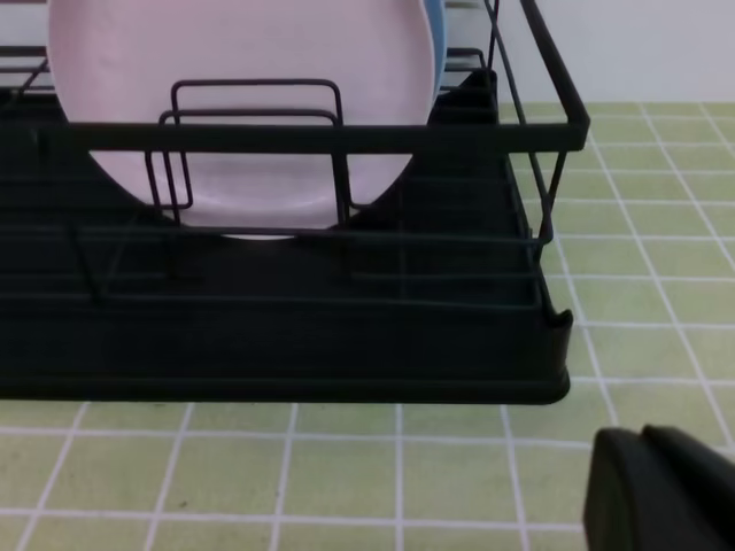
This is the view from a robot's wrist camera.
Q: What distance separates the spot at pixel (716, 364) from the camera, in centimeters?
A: about 33.4 cm
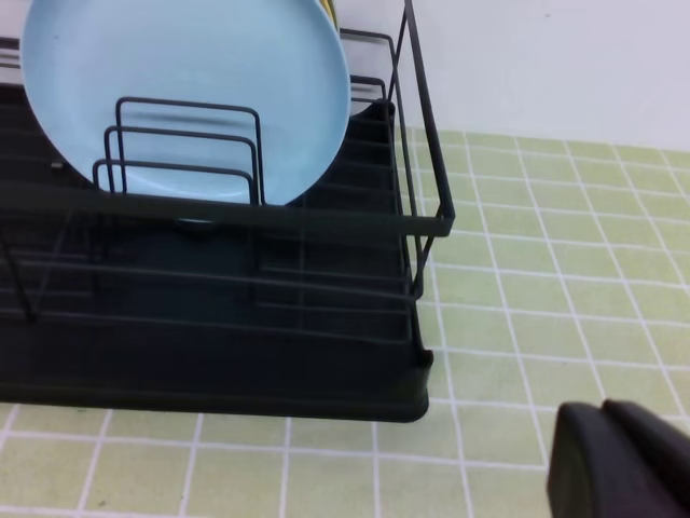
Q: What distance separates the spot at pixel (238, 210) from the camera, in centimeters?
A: about 29.2 cm
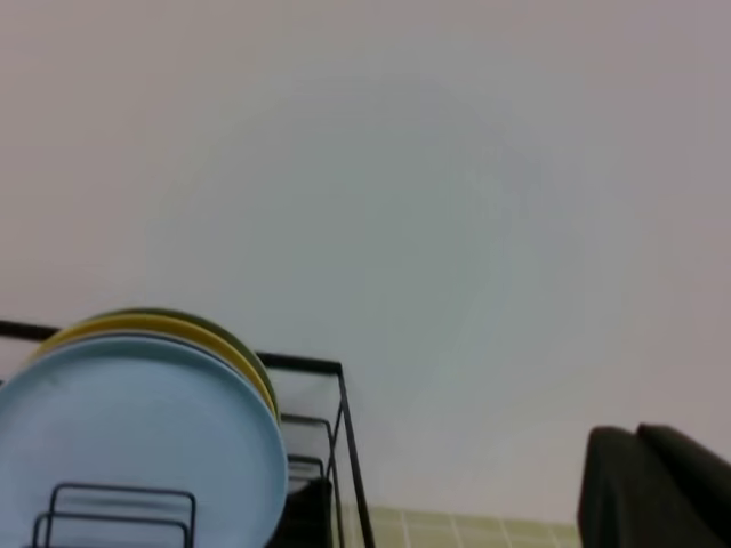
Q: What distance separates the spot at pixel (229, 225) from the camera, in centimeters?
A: about 52.8 cm
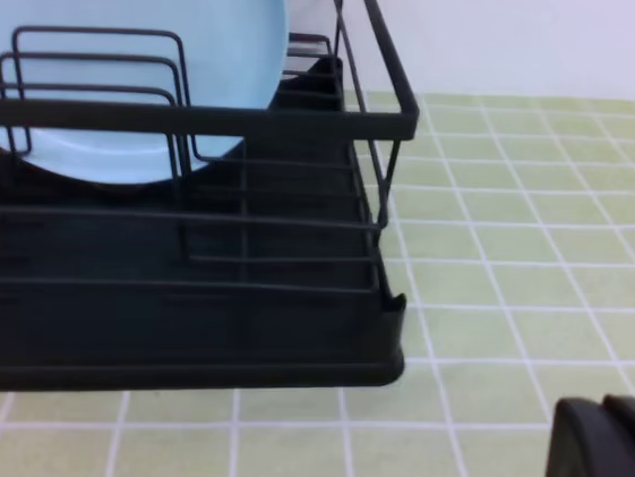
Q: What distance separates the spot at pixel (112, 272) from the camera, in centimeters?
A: about 32.8 cm
